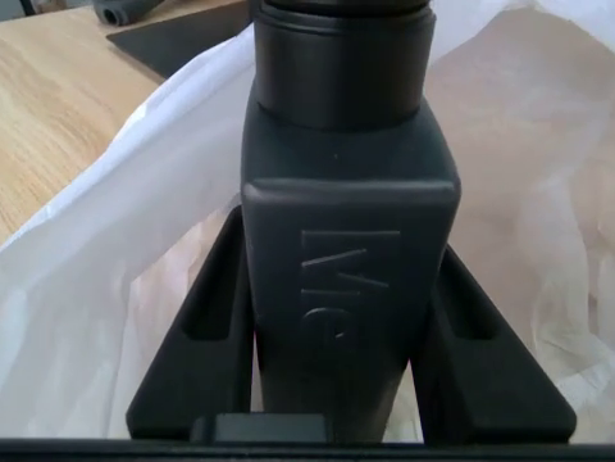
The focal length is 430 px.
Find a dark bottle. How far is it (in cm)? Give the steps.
Pixel: (350, 190)
Opposite edges: (245, 221), (451, 221)
Apparent size = 451 - 245 = 206 px
Real size ≈ 3.2 cm
Depth = focal length * real size / apparent size = 430 * 3.2 / 206 = 6.7 cm
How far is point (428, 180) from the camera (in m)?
0.063
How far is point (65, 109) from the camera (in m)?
0.312
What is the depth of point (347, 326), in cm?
8.2
